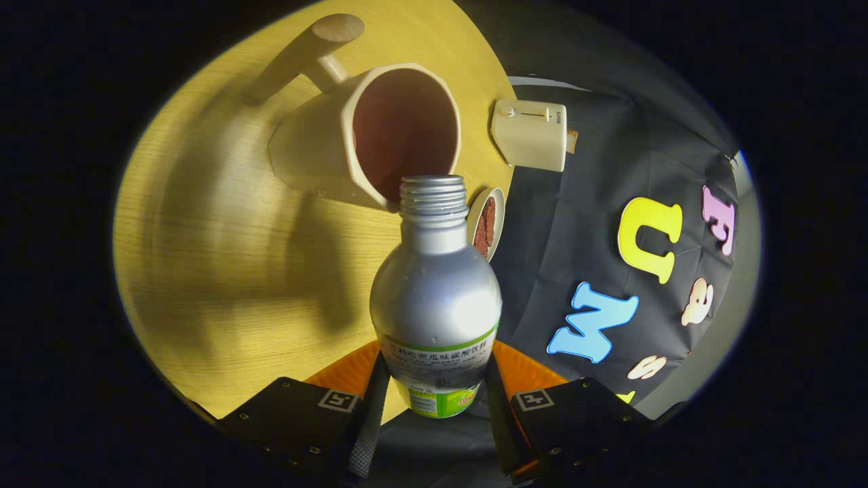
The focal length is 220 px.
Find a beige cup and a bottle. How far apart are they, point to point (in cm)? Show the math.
Beige cup: at (371, 133), depth ≈ 15.6 cm
Bottle: at (435, 290), depth ≈ 8.1 cm
Offset in the image plane ≈ 14.3 cm
Depth offset = 15.6 − 8.1 = 7.5 cm
Distance = √(offset in the image plane² + depth offset²) = √(14.3² + 7.5²) = 16.1 cm
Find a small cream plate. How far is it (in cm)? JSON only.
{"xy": [477, 207], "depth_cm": 44.1}
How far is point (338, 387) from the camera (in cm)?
7.9
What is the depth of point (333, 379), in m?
0.09
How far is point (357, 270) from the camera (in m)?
0.25
